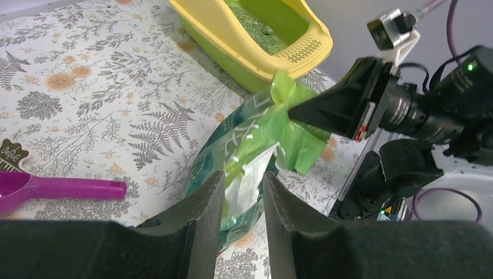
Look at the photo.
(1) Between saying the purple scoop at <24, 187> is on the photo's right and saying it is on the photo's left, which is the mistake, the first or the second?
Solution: the first
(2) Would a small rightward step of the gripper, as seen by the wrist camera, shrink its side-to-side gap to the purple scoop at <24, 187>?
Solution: no
